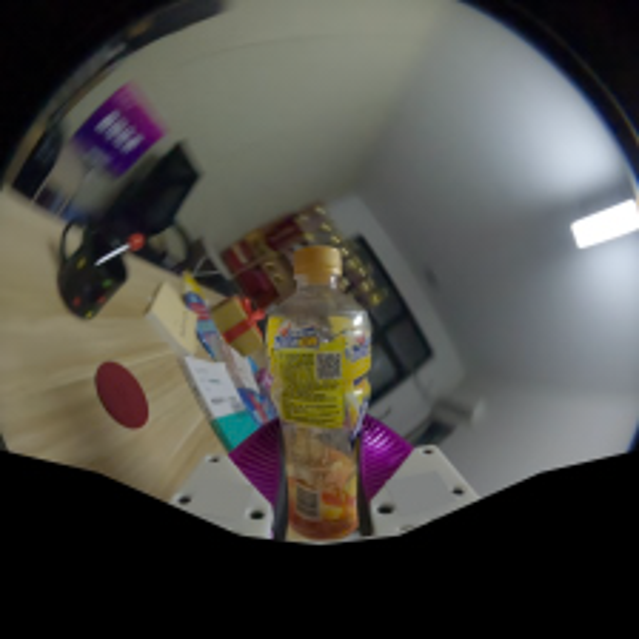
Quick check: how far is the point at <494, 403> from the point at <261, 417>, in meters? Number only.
3.60
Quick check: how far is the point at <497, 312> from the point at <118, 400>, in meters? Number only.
3.40
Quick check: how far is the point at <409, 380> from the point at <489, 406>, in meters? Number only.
1.46
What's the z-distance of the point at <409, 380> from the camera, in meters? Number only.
3.90
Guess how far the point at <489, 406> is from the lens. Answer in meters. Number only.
2.84
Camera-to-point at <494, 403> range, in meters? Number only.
2.80
